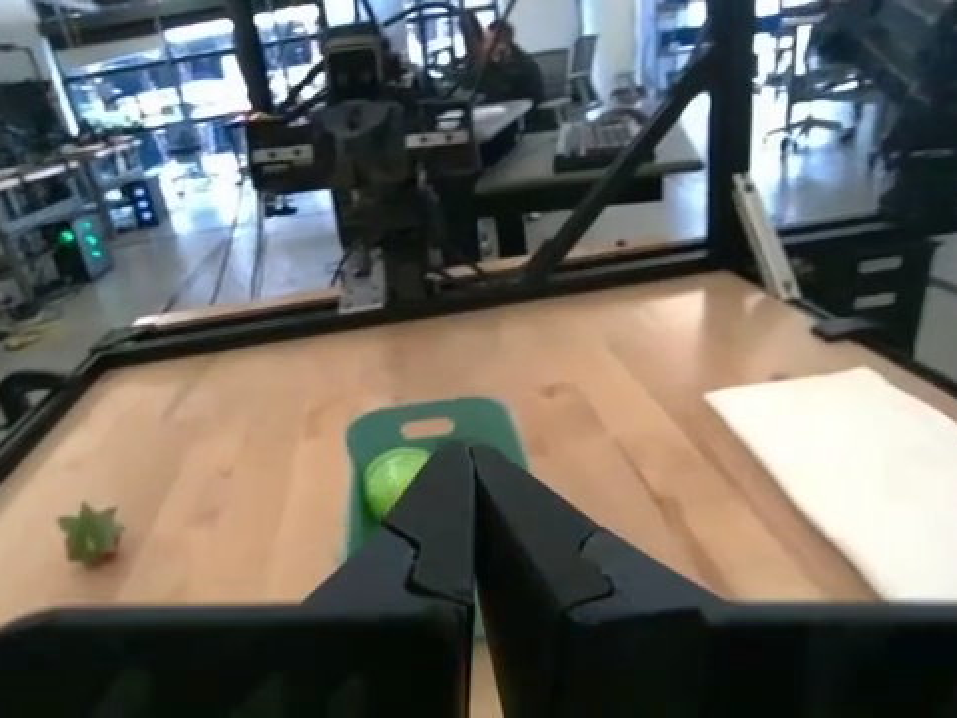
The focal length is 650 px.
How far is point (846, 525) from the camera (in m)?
0.34
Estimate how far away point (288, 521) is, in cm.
42.6
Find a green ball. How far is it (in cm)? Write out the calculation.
Position in the image: (391, 471)
Opposite edges: (368, 502), (409, 446)
Span in pixels = √((409 − 368)² + (502 − 446)²) = 69 px
True span ≈ 4.2 cm
Distance from the camera = focal length × true span ÷ span in pixels = 650 × 4.2 ÷ 69 = 39.6 cm
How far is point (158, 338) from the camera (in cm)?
75.6
